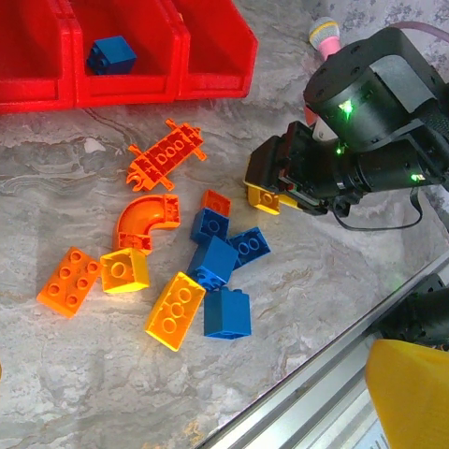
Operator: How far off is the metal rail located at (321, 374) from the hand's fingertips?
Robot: 363 millimetres
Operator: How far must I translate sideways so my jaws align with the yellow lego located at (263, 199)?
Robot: Right by 97 millimetres
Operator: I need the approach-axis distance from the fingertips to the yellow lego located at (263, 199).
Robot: 331 millimetres
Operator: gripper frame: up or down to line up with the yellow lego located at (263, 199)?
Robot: Down
